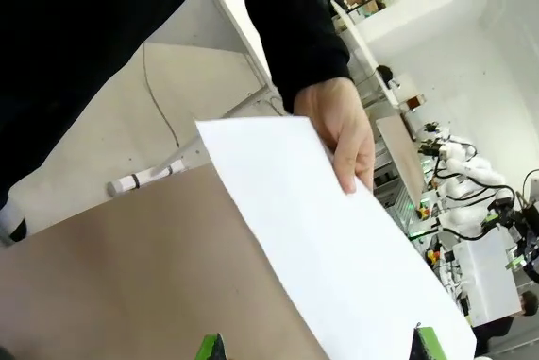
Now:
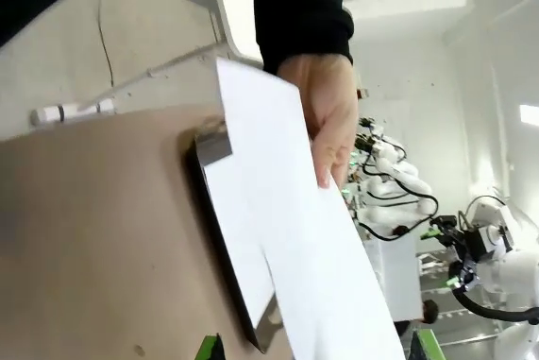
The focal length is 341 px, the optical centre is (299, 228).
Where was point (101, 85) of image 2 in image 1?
[168, 148]
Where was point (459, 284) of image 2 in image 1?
[525, 262]
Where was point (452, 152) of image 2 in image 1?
[521, 136]
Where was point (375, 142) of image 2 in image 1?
[441, 144]
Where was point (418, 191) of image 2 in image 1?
[492, 183]
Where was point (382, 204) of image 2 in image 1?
[463, 205]
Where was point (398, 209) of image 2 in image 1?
[479, 206]
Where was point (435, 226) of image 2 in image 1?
[493, 210]
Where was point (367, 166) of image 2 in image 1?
[439, 170]
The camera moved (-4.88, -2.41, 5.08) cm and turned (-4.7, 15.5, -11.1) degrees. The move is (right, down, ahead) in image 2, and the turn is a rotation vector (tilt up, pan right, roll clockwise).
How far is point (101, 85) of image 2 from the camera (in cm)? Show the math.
In image 1: (168, 148)
Lens distortion: too large to triangulate
Estimated depth ≈ 131.7 cm
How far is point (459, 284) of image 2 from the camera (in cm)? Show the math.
In image 1: (525, 262)
Lens distortion: too large to triangulate
Estimated depth ≈ 57.6 cm
